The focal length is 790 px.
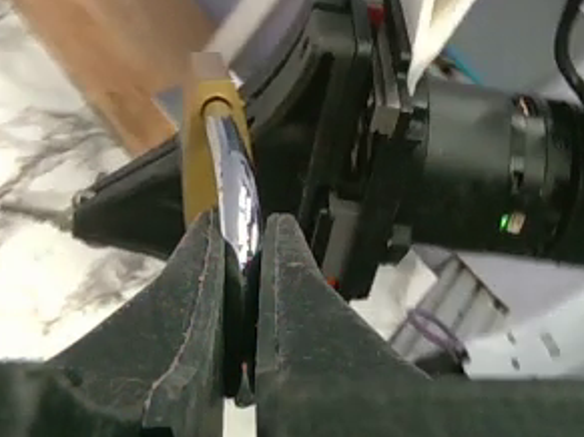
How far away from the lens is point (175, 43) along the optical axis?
2.744 feet

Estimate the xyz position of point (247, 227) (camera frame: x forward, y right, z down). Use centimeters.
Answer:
(13.4, -0.7, 0.1)

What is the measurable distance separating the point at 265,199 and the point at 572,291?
0.707 m

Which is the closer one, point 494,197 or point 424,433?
point 424,433

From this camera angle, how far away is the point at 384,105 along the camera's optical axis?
0.211 meters

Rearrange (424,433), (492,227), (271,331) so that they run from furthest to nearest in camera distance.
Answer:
(492,227) → (271,331) → (424,433)

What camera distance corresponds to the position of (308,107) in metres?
0.235

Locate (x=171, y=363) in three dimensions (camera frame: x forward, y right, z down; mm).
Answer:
(82, -12, 15)

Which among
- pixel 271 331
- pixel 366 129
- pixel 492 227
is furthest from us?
pixel 492 227

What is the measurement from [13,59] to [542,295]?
623 mm

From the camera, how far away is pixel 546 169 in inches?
9.58

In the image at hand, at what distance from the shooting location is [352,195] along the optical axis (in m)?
0.246

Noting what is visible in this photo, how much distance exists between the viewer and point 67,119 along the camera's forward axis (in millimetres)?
705

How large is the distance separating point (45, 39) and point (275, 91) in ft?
1.846

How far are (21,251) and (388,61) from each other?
1.484ft

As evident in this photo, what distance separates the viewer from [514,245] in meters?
0.256

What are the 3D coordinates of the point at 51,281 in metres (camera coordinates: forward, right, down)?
(0.607, -0.184, 0.047)

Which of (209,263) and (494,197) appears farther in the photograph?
(494,197)

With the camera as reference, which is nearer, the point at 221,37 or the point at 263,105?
the point at 263,105

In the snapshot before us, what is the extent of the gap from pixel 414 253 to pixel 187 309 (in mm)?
821

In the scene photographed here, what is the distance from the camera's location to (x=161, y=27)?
0.838m

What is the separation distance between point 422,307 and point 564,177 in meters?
0.623

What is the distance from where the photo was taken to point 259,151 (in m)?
0.248
